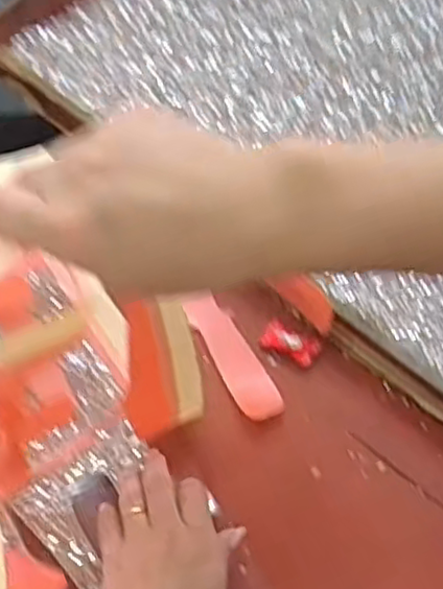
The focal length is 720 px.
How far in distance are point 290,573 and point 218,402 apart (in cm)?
15.5

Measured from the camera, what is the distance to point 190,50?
86.3cm

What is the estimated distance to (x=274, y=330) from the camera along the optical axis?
2.084 ft

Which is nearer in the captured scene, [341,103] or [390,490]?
[390,490]

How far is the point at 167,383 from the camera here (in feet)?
1.614

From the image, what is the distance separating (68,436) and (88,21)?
20.92 inches

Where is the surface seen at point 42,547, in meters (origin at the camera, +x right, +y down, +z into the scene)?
(-0.131, 0.187, 0.533)

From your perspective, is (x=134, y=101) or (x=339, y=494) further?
(x=134, y=101)

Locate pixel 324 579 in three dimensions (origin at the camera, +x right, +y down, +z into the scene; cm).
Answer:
(7.7, 21.3, 52.0)

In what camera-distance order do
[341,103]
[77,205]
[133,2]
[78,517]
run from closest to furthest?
[77,205], [78,517], [341,103], [133,2]

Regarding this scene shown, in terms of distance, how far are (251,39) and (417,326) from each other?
1.448ft

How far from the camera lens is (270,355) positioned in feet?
2.058

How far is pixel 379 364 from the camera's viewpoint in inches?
23.32

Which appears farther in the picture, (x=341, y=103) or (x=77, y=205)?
(x=341, y=103)

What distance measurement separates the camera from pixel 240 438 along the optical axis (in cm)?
58.7

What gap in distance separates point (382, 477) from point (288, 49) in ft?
1.739

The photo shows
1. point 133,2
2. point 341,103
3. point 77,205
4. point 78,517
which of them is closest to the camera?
point 77,205

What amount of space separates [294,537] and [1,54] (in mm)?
609

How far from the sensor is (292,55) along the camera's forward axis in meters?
0.850

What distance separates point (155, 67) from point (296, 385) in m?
0.434

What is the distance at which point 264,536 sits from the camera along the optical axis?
533 mm

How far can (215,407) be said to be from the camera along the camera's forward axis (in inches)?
23.75

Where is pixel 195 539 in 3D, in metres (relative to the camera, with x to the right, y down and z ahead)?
(-0.016, 0.152, 0.440)
